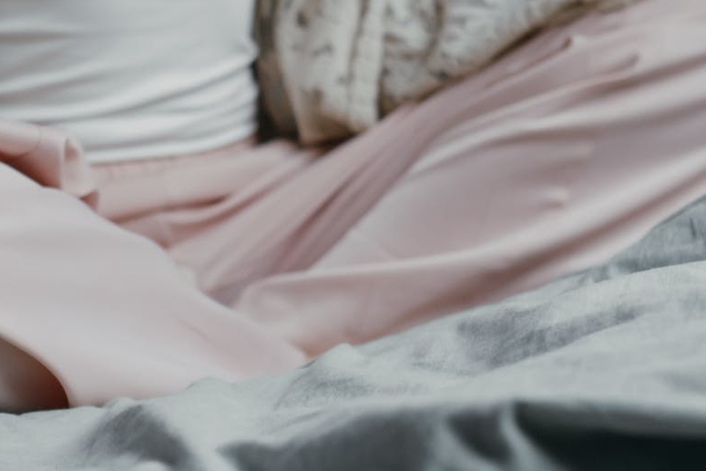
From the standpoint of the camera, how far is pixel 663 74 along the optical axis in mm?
1034

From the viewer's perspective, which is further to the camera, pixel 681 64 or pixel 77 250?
pixel 681 64

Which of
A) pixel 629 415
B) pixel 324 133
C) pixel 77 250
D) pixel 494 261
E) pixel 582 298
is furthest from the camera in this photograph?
pixel 324 133

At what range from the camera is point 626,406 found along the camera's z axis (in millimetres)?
392

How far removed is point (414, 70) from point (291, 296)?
346mm

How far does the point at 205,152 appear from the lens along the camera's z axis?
120 cm

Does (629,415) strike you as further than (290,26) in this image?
No

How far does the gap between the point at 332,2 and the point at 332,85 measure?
0.10 meters

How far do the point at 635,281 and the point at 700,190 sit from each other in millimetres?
448

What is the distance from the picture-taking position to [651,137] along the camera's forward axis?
103 cm

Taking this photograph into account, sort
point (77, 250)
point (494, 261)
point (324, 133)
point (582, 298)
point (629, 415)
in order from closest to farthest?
point (629, 415)
point (582, 298)
point (77, 250)
point (494, 261)
point (324, 133)

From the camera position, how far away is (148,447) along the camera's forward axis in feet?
1.70

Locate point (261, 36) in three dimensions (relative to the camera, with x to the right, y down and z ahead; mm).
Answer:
(-97, -211, 1277)

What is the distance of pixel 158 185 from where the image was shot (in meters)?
1.09

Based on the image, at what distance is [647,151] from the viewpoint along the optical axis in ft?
3.39

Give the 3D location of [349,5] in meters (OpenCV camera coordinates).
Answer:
(0.00, -0.23, 1.21)

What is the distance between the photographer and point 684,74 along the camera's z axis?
40.8 inches

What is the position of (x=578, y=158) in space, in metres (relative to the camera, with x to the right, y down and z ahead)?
(0.19, -0.06, 1.02)

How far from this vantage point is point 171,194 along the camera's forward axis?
109 centimetres

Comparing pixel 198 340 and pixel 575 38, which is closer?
pixel 198 340

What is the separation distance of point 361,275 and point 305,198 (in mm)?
207

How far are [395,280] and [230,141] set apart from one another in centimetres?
35

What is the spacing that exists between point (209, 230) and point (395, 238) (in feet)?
0.60
